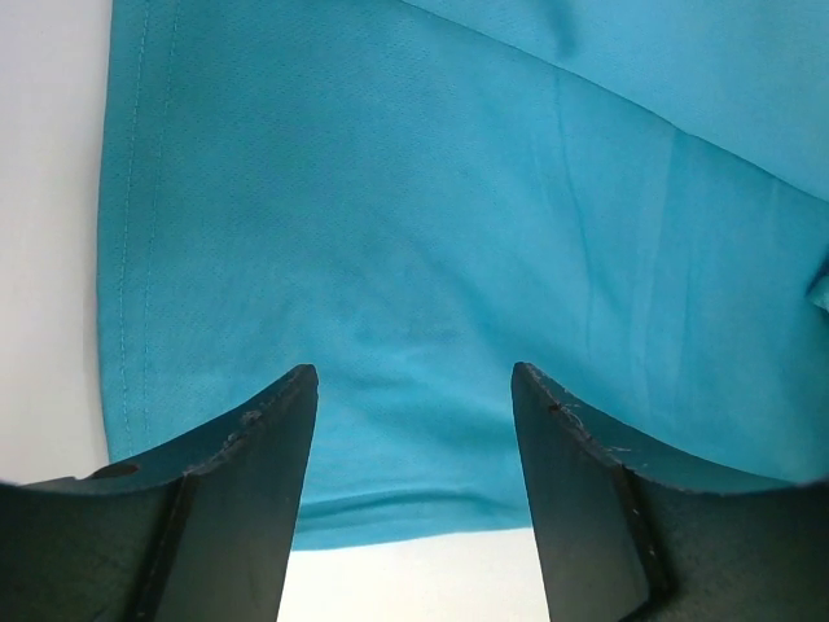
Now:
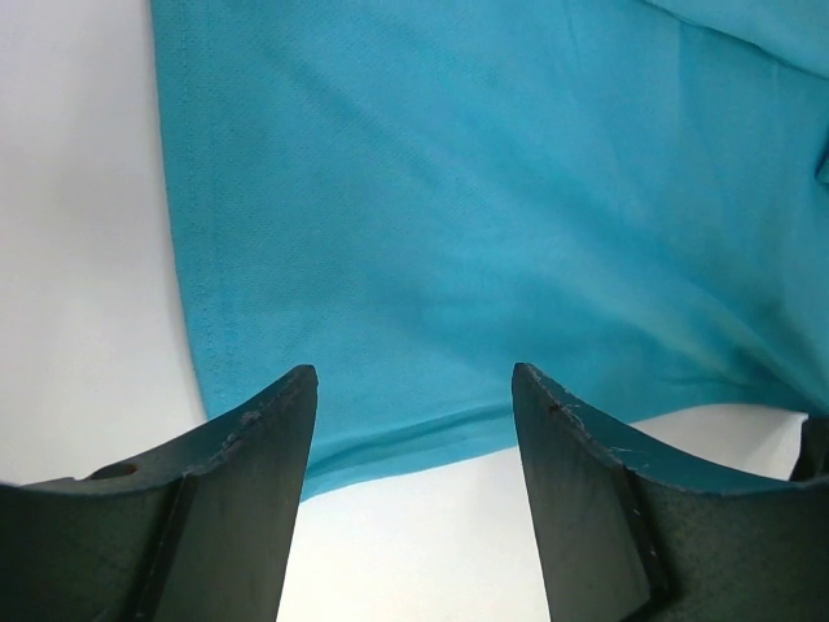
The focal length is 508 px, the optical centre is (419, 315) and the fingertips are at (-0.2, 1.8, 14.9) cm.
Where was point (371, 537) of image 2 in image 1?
out of view
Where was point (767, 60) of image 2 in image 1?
[767, 177]
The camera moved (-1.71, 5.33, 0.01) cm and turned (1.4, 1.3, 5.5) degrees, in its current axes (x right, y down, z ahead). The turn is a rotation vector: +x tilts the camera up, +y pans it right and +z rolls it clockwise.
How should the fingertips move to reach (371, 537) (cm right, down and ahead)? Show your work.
In image 1: out of view, so can't triangulate
Depth ~ 25.0 cm
Right of the camera = (x - centre x) * depth / focal length = (371 - 419) * 25.0 / 508 = -2.4 cm
Down from the camera = (y - centre y) * depth / focal length = (537 - 315) * 25.0 / 508 = 10.9 cm
Offset = (right, down, depth) - fingertips = (-2.4, 10.9, 25.0) - (-0.2, 1.8, 14.9) = (-2.2, 9.1, 10.1) cm
Is that point where the fingertips would close? no
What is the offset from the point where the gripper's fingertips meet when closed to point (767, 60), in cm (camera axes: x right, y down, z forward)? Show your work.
In image 1: (767, 177)
Lens distortion: small
Corrected for the turn = (767, 177) rotated by (-1.4, -1.3, -5.5) degrees = (734, 161)
Parallax in y = 161 - 60 = 101 px
Pixels from centre = 161 - 315 = -154 px
Depth = (focal length * move down - pixels from centre * move ahead) / parallax = (508 * 5.33 - (-154) * 0.01) / 101 = (2707.64 - (-1.54)) / 101 = 2709.18 / 101 = 26.8 cm
Right of the camera ~ 18.6 cm
Down from the camera ~ -13.6 cm
Offset = (right, down, depth) - fingertips = (18.6, -13.6, 26.8) - (-0.2, 1.8, 14.9) = (18.8, -15.4, 11.9) cm
Is that point where the fingertips would close? no
